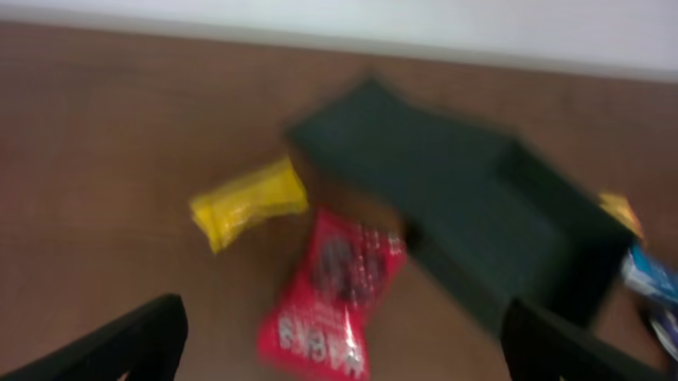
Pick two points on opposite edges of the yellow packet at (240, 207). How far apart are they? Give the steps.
Physical span ≈ 12.6 cm
Edges: (200, 227), (299, 180)
Span in pixels = sqrt((299 - 200)^2 + (227 - 180)^2) = 110 px
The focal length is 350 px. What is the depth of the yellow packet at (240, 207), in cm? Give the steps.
Depth = focal length * physical span / span in pixels = 350 * 12.6 / 110 = 40.1 cm
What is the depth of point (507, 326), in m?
0.093
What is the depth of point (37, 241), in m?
0.362
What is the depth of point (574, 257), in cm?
45.1
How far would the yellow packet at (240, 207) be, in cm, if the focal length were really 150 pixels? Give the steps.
Depth = focal length * physical span / span in pixels = 150 * 12.6 / 110 = 17.2 cm
